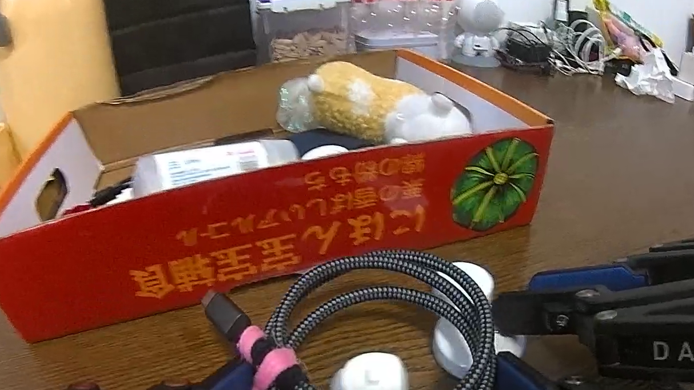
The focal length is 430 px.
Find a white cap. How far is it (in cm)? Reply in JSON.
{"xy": [371, 381], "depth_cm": 16.2}
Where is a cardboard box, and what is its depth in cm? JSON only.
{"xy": [86, 270], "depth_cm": 16.8}
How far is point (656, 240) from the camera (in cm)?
25.3
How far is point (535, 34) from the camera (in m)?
0.620
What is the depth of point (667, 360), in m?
0.095
